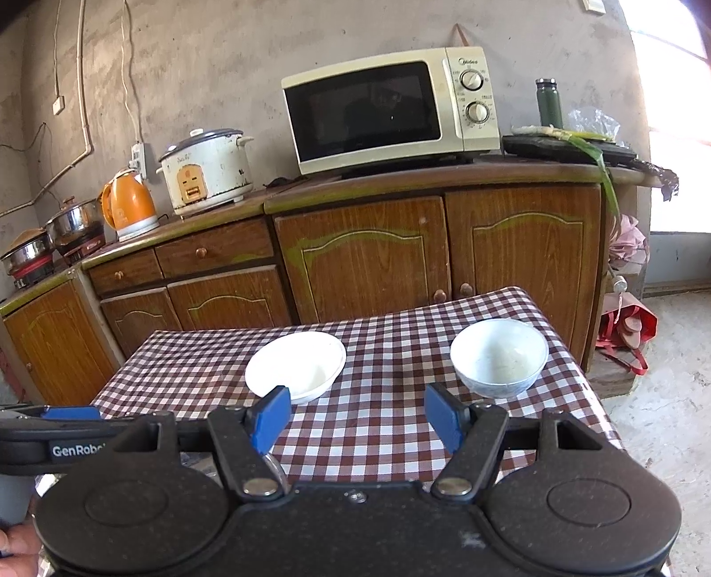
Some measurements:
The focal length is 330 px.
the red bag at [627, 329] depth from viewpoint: 791 mm
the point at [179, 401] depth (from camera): 501 mm
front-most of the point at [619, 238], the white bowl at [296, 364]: The white bowl at [296, 364]
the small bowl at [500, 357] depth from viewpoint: 429 mm
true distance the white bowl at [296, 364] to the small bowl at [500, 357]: 307 mm
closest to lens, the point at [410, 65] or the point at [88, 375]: The point at [410, 65]
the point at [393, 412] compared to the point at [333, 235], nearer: The point at [393, 412]
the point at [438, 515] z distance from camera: 47 mm
